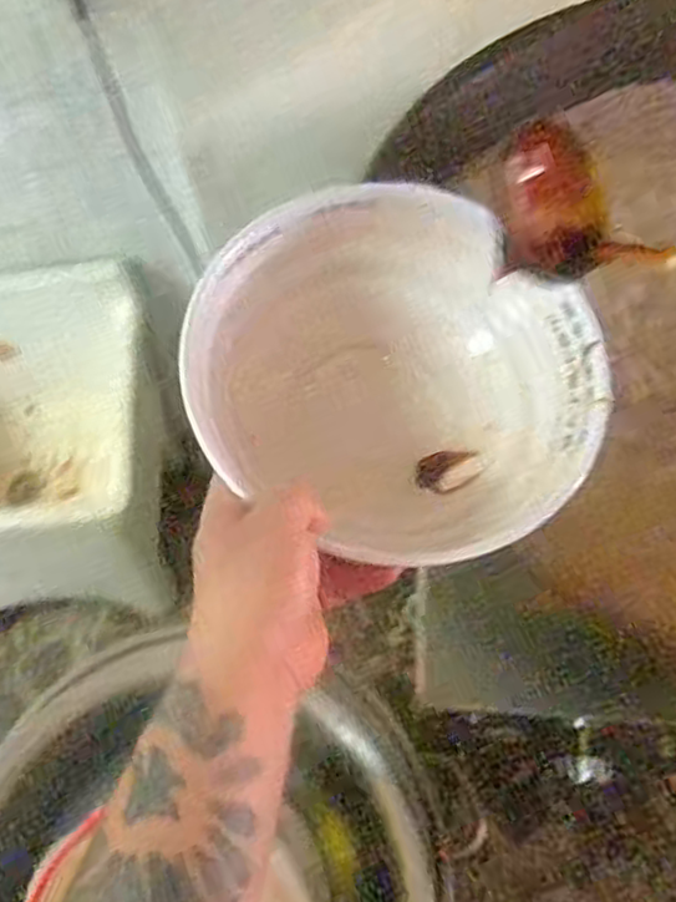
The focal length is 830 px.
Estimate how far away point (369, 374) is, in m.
0.414
